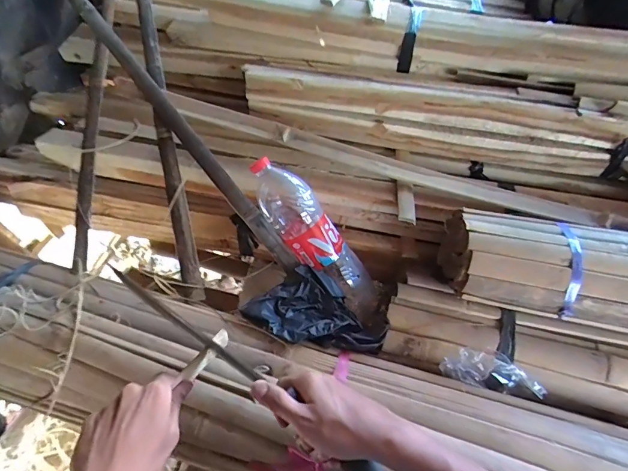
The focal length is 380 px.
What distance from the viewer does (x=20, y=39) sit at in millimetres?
738

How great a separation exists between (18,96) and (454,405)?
1003mm

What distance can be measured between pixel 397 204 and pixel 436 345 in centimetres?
22.3

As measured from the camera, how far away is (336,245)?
0.615 m

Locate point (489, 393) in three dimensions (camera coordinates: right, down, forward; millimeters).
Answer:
(230, 207, 497)

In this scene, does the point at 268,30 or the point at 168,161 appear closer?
the point at 168,161

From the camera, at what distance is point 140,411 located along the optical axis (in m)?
0.360

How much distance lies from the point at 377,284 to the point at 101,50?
0.675m

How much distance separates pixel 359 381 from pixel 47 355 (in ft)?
1.359

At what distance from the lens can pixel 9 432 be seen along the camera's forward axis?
899 millimetres

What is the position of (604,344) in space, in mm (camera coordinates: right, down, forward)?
(413, 155, 537)

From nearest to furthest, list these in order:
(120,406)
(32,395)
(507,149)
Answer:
1. (120,406)
2. (32,395)
3. (507,149)

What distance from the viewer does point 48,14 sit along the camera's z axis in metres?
0.803

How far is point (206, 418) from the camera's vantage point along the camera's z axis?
0.470 meters

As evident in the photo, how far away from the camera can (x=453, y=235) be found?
1.960 ft

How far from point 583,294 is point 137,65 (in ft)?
2.543

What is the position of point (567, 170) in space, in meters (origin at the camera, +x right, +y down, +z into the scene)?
(0.467, -0.120, 0.698)

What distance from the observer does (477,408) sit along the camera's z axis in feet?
1.556

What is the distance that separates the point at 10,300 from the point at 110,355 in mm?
176

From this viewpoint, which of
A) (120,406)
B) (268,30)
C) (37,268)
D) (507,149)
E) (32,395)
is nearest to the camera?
(120,406)

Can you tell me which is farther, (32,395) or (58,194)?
(58,194)

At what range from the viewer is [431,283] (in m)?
0.608

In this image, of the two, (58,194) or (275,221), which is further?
(58,194)
